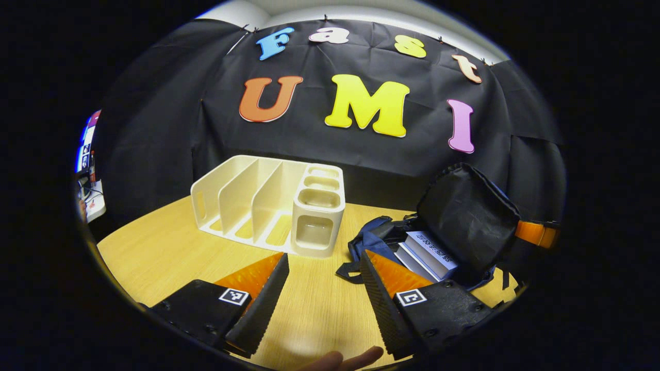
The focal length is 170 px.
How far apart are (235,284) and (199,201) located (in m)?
0.377

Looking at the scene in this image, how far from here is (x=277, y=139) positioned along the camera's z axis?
660 mm

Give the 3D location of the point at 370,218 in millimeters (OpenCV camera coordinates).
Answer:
(150, 123, 560)

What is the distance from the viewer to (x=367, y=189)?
2.226 feet

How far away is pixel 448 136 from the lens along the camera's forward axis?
55.8 centimetres

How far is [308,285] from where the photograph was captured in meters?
0.238

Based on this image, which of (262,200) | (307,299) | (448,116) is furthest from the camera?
(448,116)

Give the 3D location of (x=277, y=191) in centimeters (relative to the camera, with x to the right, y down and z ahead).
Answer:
(-15.5, 1.4, 47.5)

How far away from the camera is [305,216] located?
0.306m

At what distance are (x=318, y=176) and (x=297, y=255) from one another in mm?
222

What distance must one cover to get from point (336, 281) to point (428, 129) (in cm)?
72.1

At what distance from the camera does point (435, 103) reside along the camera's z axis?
0.540 meters

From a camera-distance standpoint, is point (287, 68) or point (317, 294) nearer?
point (317, 294)

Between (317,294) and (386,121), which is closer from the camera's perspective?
(317,294)

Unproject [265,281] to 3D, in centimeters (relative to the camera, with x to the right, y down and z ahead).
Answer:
(-4.1, 7.0, 8.5)

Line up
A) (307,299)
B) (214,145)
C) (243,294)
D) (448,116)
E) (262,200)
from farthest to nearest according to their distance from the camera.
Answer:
(214,145) → (448,116) → (262,200) → (307,299) → (243,294)

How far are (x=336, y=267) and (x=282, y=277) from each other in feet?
0.718

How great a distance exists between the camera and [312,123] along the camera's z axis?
644mm

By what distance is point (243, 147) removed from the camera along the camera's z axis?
0.668 metres

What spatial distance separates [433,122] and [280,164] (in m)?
0.667

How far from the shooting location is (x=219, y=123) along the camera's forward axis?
63.5 cm

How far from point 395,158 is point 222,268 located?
70.2 centimetres
